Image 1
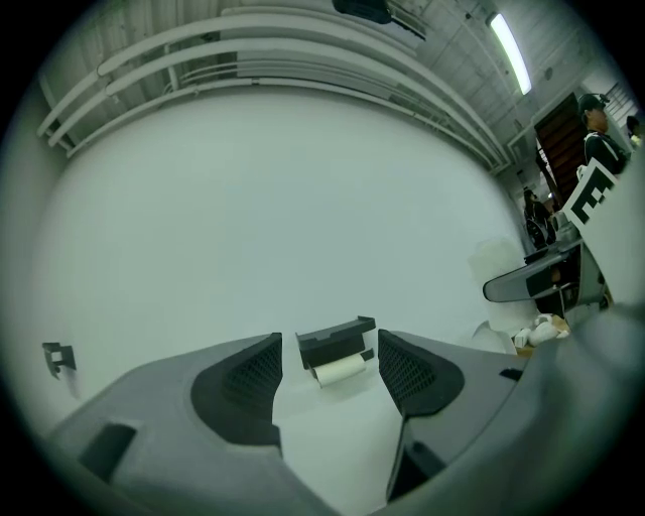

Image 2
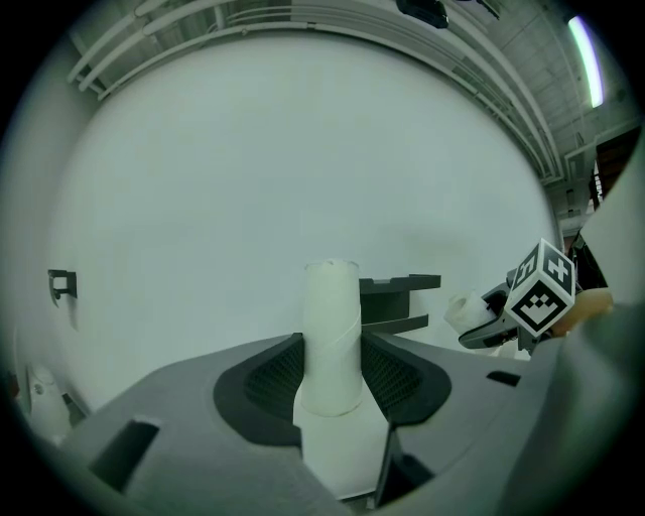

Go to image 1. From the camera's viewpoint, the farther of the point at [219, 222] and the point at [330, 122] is the point at [330, 122].
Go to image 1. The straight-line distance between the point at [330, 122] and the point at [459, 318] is 45.5 inches.
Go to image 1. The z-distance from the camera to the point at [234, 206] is 15.6 inches.
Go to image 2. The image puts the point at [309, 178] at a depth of 11.1 inches.
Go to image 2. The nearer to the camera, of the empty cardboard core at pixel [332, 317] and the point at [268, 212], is the empty cardboard core at pixel [332, 317].
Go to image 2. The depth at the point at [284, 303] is 10.1 inches.
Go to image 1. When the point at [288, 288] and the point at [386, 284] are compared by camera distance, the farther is the point at [386, 284].
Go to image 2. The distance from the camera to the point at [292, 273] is 10.3 inches.
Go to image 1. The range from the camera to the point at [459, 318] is 19.4 inches.
